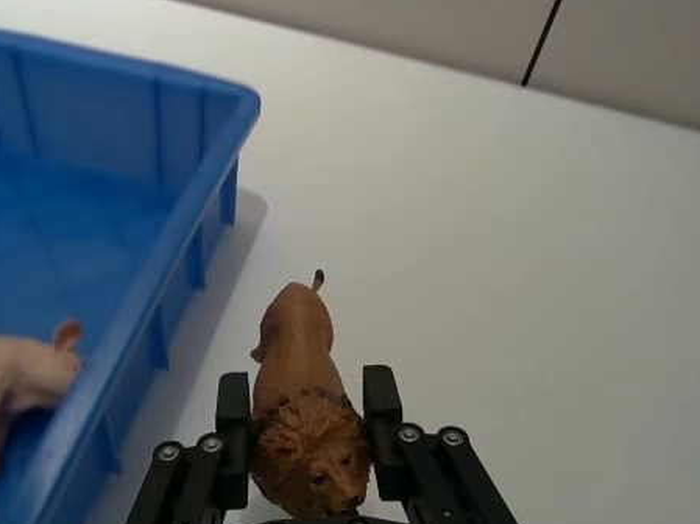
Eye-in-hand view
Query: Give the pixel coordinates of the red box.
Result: Not in view
Query: Point to the box.
Result: (103,67)
